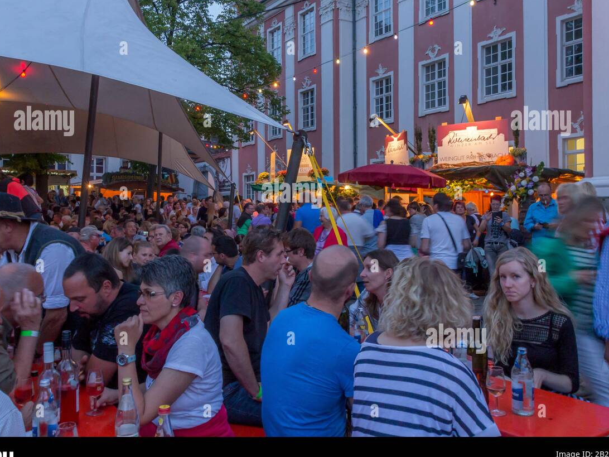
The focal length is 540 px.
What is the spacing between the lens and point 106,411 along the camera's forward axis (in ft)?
9.36

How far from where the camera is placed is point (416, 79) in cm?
1917

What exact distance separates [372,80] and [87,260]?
19.5 m

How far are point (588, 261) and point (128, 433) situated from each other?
283cm

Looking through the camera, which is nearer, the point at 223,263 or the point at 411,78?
the point at 223,263

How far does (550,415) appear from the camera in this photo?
2806 mm

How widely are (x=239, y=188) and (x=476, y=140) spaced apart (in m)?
16.5

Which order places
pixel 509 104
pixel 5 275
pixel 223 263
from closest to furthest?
pixel 5 275 < pixel 223 263 < pixel 509 104

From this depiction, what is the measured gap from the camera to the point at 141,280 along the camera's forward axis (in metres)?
2.78

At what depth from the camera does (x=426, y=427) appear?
81.7 inches

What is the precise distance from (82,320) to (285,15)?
934 inches

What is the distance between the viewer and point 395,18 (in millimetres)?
19996

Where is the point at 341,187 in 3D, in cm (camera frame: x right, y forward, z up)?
(122, 1794, 136)

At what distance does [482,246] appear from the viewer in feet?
35.9

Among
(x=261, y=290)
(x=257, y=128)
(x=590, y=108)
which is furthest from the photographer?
(x=257, y=128)

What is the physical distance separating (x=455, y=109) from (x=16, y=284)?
651 inches

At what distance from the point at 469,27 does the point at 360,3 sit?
6.04m

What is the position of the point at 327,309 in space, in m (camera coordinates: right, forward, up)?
(0.11, 2.65, -0.39)

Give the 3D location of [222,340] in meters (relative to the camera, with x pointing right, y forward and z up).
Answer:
(-0.51, 3.34, -0.68)

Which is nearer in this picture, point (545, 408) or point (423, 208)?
point (545, 408)

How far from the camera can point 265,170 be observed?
85.7 feet
